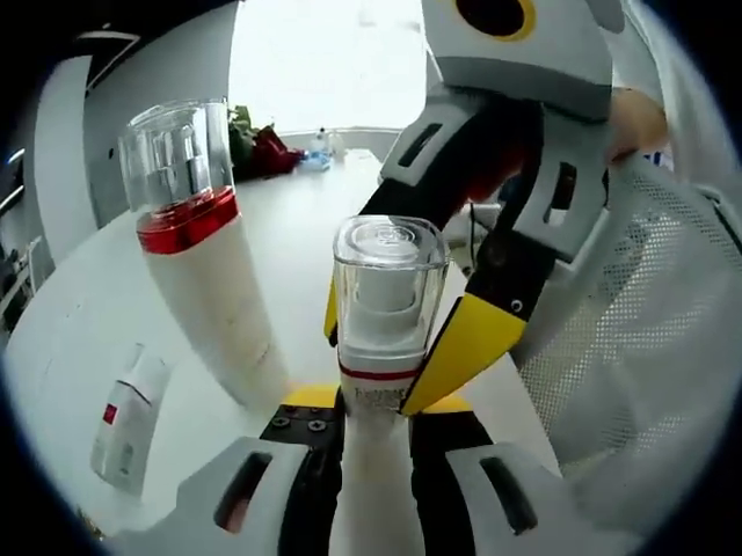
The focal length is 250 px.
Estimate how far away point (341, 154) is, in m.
1.10
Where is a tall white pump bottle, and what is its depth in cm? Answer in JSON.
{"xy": [203, 261], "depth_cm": 6.6}
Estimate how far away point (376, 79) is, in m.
1.65
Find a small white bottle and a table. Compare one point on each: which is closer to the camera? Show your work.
Small white bottle: pixel (387, 304), depth ≈ 6.4 cm
Table: pixel (296, 209), depth ≈ 43.8 cm
Comparison: 6.4 < 43.8
Closer: small white bottle
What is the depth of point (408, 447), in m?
0.12
